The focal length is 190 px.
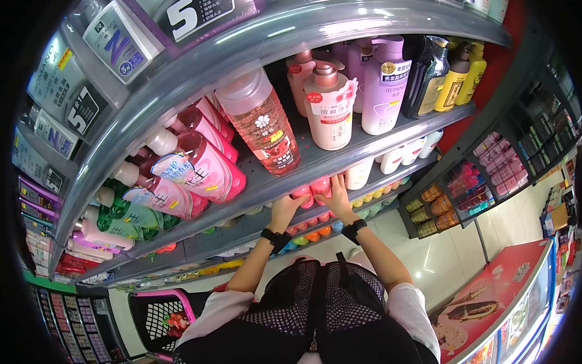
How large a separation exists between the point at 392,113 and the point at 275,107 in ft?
0.720

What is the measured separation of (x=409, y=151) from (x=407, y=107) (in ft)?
0.849

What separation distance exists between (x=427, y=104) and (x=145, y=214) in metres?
0.630

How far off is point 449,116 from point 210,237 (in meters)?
0.918

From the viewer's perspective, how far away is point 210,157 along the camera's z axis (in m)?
0.261

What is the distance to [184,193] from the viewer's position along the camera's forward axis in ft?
1.011

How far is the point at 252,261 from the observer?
42.2cm

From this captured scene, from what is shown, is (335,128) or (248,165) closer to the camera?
(335,128)

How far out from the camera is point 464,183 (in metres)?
0.517

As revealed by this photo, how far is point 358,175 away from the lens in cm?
56.4

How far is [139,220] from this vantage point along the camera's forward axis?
295 millimetres

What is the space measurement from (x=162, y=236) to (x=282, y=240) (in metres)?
0.333

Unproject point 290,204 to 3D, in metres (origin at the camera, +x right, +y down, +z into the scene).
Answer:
(-0.002, 0.060, 0.500)

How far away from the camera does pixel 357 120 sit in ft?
1.180

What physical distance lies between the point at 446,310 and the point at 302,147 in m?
1.510

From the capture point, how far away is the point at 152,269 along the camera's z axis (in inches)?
31.31

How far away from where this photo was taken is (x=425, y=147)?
0.557 metres

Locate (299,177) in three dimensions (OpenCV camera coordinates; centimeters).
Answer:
(1.7, -1.0, 37.2)

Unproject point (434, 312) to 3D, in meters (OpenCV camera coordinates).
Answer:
(1.052, 0.961, 0.840)
